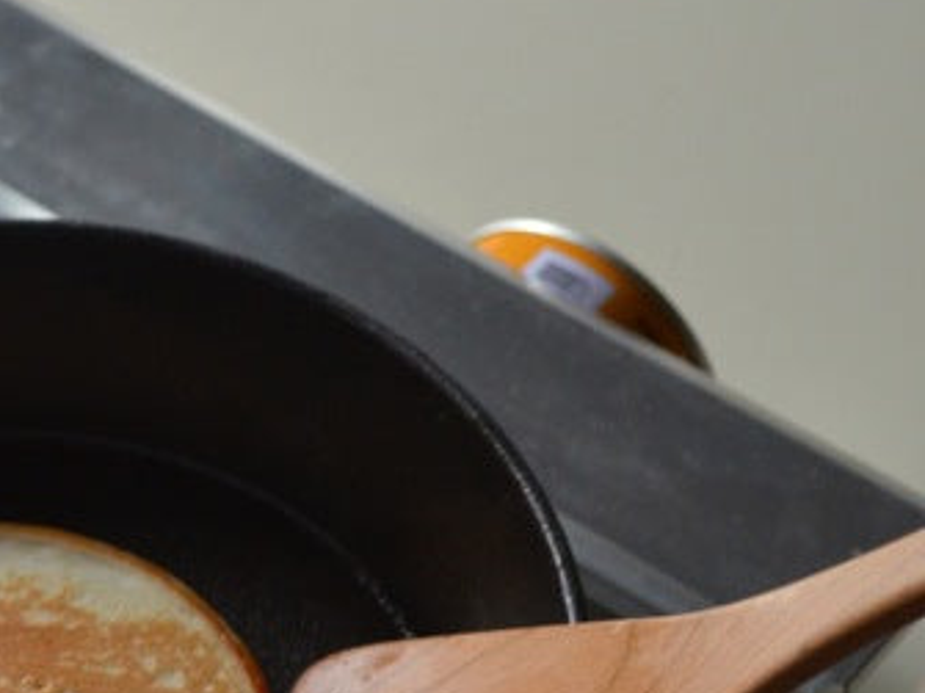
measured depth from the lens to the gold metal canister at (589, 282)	0.813 metres.
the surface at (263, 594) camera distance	0.741 metres.
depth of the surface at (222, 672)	0.714 metres.
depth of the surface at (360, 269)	0.800 metres.
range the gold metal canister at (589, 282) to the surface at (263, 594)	0.128 metres.
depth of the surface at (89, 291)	0.746 metres.
